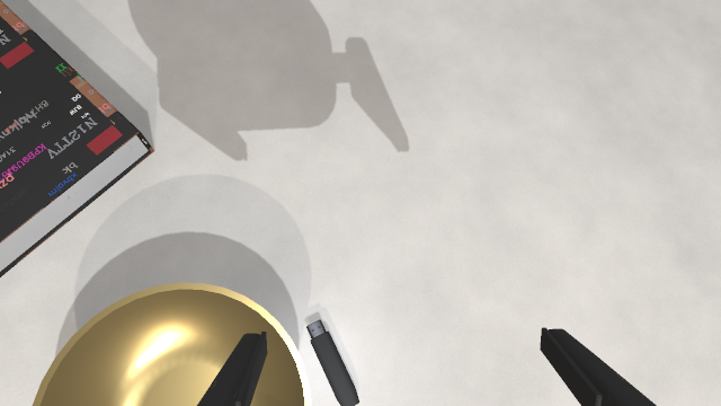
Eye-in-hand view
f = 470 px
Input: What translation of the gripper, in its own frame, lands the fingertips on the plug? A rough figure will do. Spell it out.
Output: Left three centimetres / down six centimetres / forward eight centimetres
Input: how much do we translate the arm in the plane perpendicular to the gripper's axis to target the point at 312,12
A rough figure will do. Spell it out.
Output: Left four centimetres / up twelve centimetres
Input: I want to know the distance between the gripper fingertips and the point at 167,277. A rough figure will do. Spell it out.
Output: Sixteen centimetres
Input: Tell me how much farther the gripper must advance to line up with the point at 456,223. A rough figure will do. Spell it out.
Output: Thirteen centimetres
